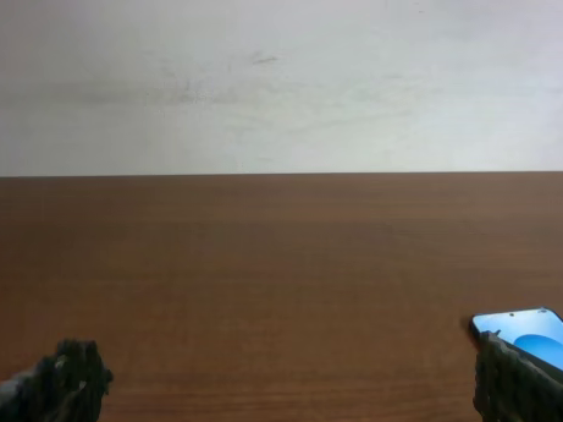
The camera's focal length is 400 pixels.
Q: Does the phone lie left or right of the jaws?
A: right
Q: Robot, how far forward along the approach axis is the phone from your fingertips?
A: 179 mm
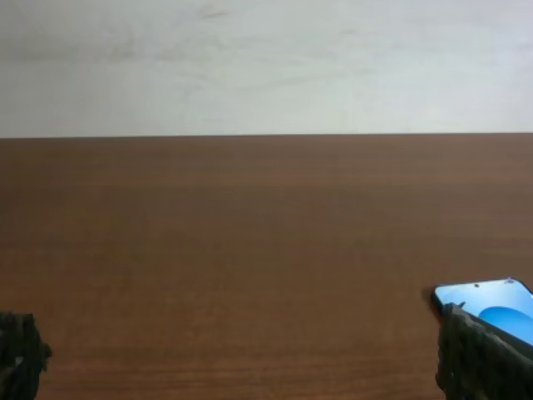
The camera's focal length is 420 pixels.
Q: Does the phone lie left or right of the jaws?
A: right
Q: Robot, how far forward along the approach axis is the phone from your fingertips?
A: 179 mm
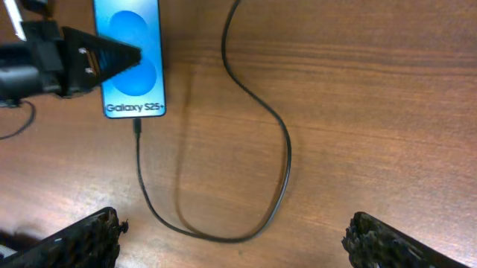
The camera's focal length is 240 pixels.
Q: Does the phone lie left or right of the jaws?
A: left
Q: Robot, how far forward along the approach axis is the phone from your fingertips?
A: 245 mm
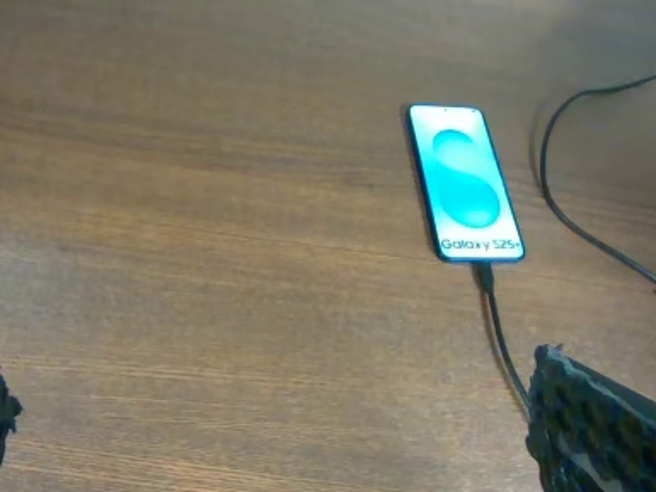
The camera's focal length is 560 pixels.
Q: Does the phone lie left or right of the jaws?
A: right
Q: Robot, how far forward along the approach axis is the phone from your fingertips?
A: 348 mm
